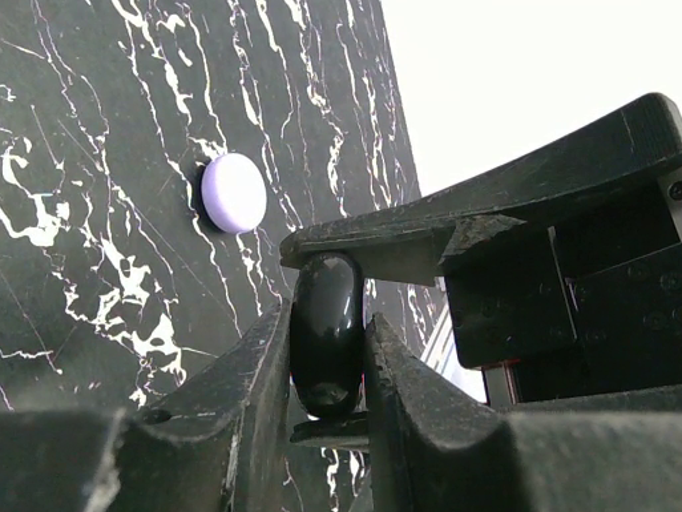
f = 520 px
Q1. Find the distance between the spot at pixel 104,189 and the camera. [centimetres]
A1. Close to 24.8 cm.

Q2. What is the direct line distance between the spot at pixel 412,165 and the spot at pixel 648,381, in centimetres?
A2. They're about 56.3 cm apart.

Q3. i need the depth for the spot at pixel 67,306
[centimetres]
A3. Around 22.5 cm.

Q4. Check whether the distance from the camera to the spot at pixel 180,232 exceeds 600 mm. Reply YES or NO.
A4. NO.

